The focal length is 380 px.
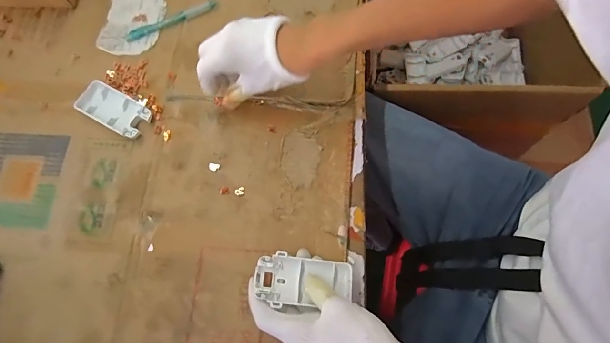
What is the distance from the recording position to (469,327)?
476 millimetres

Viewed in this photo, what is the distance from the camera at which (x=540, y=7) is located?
14.10 inches

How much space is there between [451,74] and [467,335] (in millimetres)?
545

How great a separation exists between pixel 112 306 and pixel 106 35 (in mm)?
353

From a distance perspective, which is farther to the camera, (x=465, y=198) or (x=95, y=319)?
(x=465, y=198)

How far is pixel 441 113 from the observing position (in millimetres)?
639

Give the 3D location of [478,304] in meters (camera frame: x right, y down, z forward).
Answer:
(0.217, 0.166, 0.474)

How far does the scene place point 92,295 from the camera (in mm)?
403

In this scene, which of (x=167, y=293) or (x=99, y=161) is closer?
(x=167, y=293)

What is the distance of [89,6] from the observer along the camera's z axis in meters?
0.542

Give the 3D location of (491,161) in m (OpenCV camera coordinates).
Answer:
(0.268, -0.014, 0.545)

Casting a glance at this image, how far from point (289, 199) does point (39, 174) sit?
30.1cm

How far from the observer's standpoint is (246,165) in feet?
1.458

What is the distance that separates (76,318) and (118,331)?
47mm

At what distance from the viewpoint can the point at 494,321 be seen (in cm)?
45.6

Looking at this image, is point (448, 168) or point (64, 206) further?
point (448, 168)

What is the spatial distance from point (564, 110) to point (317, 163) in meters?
0.436

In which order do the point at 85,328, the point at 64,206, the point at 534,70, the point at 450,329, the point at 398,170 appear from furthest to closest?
the point at 534,70 → the point at 398,170 → the point at 450,329 → the point at 64,206 → the point at 85,328

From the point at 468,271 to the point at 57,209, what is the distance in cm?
50.7

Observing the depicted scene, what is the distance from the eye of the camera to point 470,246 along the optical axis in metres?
0.506

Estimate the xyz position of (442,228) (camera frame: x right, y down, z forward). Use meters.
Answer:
(0.192, 0.080, 0.531)

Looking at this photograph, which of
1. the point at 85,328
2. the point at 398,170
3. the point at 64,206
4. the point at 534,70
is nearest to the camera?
the point at 85,328

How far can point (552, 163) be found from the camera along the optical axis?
0.798 metres
